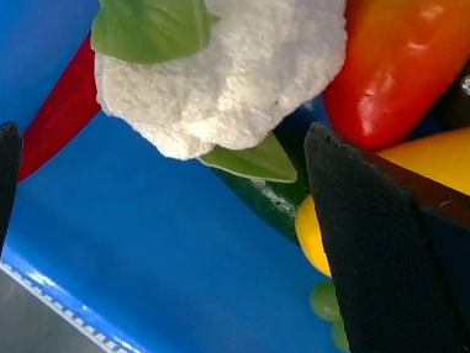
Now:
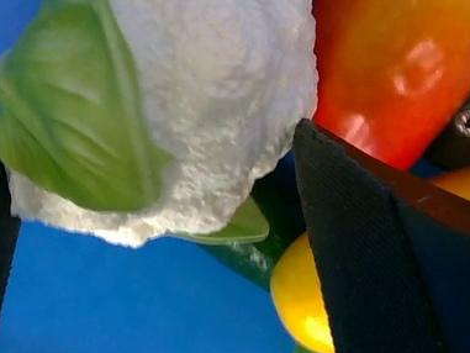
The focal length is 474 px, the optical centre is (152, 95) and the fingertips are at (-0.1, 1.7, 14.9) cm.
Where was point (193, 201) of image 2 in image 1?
[232, 113]
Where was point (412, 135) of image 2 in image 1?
[422, 87]
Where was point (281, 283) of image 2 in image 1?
[305, 214]
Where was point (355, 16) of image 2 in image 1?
out of view
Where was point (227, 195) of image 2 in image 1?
[260, 114]
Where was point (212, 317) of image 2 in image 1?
[242, 256]
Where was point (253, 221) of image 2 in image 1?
[281, 169]
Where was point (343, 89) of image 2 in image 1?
[365, 45]
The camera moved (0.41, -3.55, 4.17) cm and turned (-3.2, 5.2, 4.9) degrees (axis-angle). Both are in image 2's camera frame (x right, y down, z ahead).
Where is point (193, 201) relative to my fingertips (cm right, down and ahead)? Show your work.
Match in image 1: (232, 113)
Lens distortion: small
Corrected for the turn = (232, 113) rotated by (3.2, -5.2, -4.9) degrees = (188, 81)
Parallax in y = 81 − 201 = -120 px
Pixels from centre = 81 − 95 = -14 px
Depth = (focal length × move down − pixels from centre × move ahead) / parallax = (474 × (-3.55) − (-14) × 4.17) / (-120) = (-1682.7 − (-58.38)) / (-120) = -1624.32 / (-120) = 13.5 cm
Right of the camera = (x − centre x) × depth / focal length = (193 − 152) × 13.5 / 474 = 1.2 cm
Down from the camera = (y − centre y) × depth / focal length = (201 − 95) × 13.5 / 474 = 3.0 cm
From the fingertips = (right, down, depth) − fingertips = (1.2, 3.0, 13.5) − (-0.1, 1.7, 14.9) = (1.3, 1.3, -1.4) cm
If I closed now, would that point be between the fingertips? yes
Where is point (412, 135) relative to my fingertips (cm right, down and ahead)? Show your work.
Match in image 1: (422, 87)
Lens distortion: small
Corrected for the turn = (422, 87) rotated by (3.2, -5.2, -4.9) degrees = (366, 41)
Parallax in y = 41 − 135 = -94 px
Pixels from centre = 41 − 95 = -54 px
Depth = (focal length × move down − pixels from centre × move ahead) / parallax = (474 × (-3.55) − (-54) × 4.17) / (-94) = (-1682.7 − (-225.18)) / (-94) = -1457.52 / (-94) = 15.5 cm
Right of the camera ≈ 8.7 cm
Down from the camera ≈ 1.3 cm
From the fingertips = (right, down, depth) − fingertips = (8.7, 1.3, 15.5) − (-0.1, 1.7, 14.9) = (8.8, -0.4, 0.6) cm
If I closed now, would that point be between the fingertips? no
